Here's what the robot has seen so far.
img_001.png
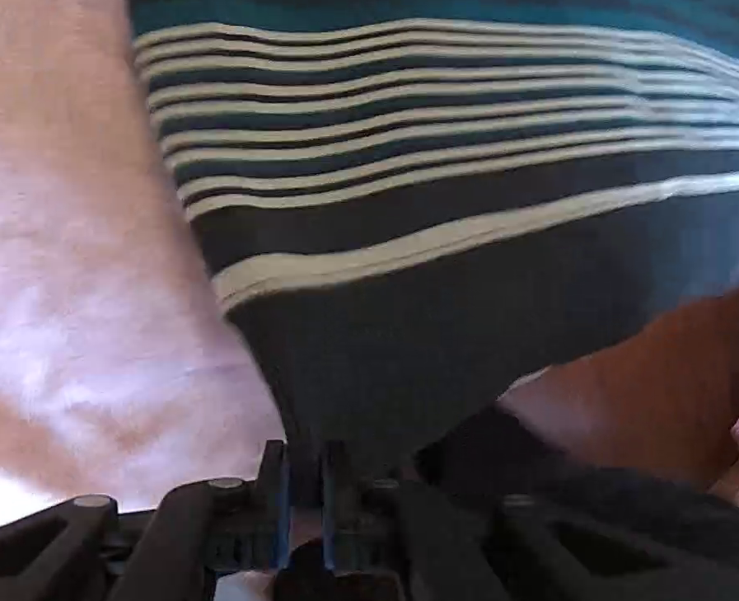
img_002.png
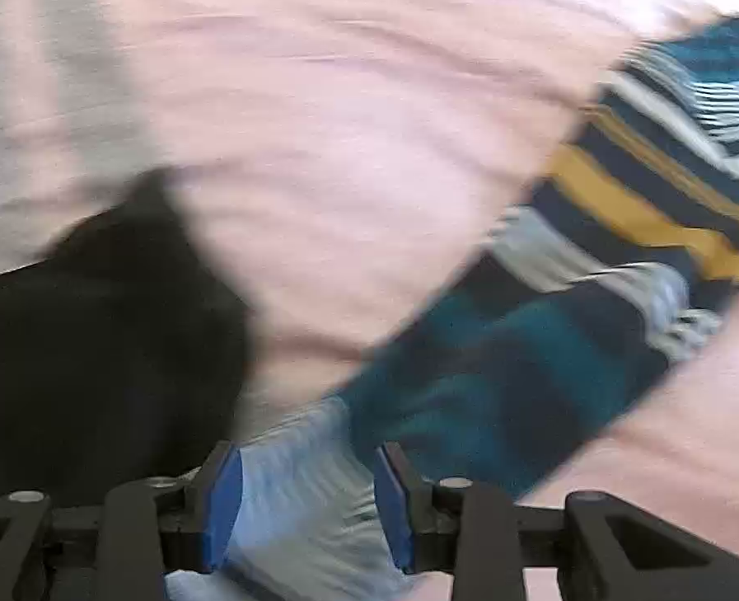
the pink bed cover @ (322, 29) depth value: 42.1 centimeters
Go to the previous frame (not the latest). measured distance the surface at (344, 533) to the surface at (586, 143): 20.0 centimeters
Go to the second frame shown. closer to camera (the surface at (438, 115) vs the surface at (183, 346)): The surface at (183, 346)
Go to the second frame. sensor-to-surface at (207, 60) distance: 39.9 centimeters
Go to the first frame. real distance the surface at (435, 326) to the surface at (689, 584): 14.7 centimeters
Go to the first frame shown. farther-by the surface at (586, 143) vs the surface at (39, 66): 6.6 centimeters
